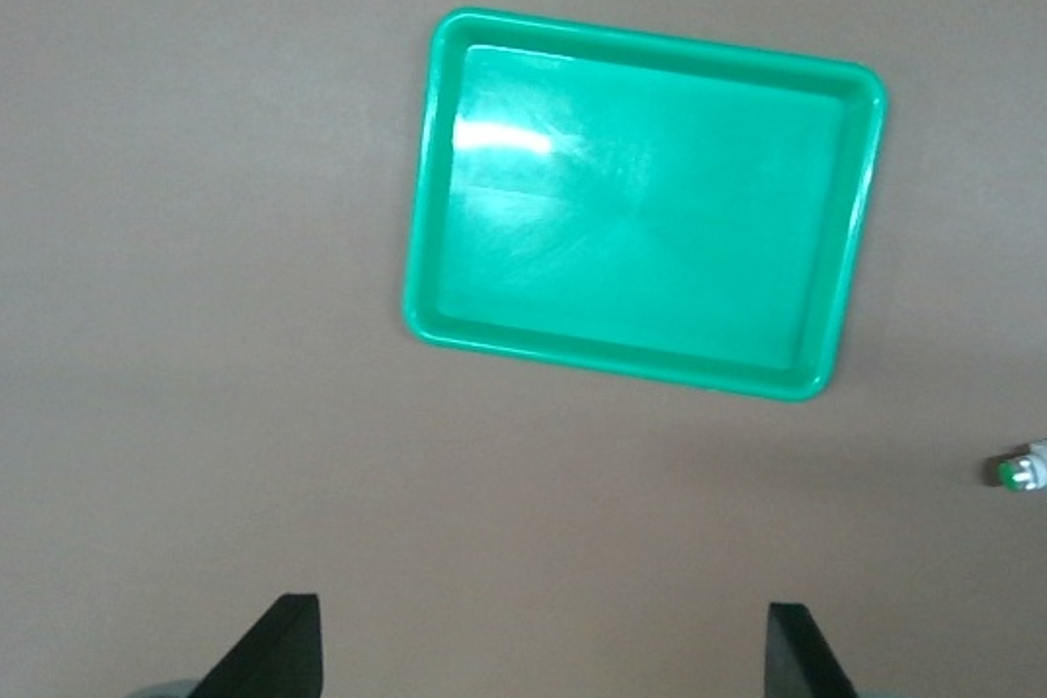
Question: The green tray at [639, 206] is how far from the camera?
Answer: 59.7 cm

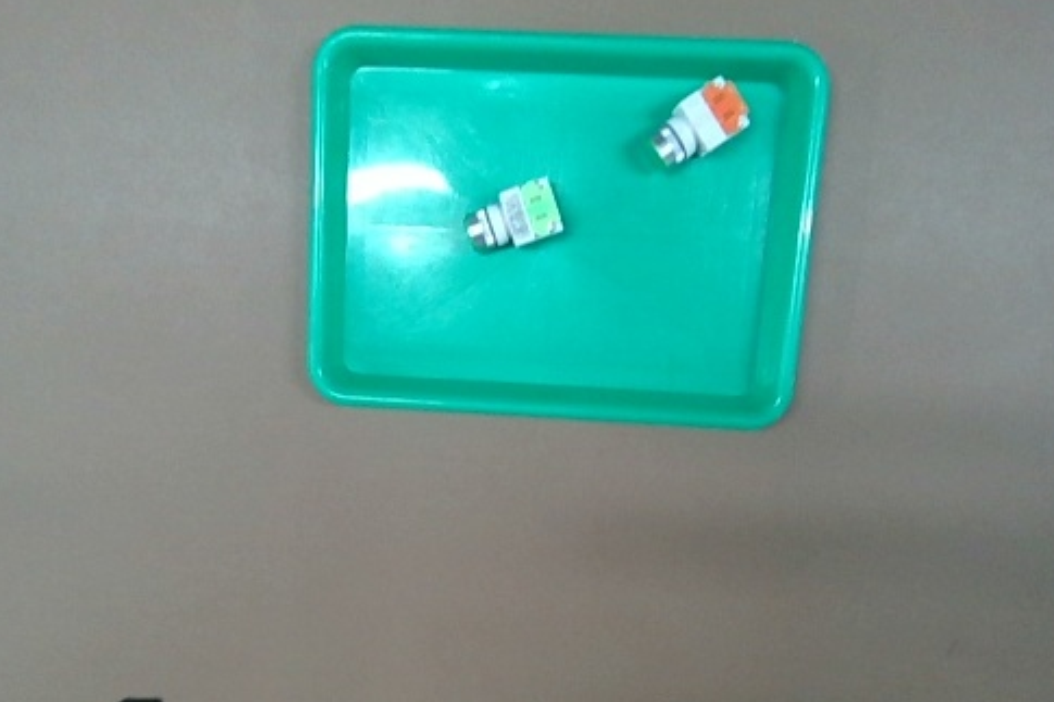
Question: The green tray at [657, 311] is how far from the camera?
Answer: 60.0 cm

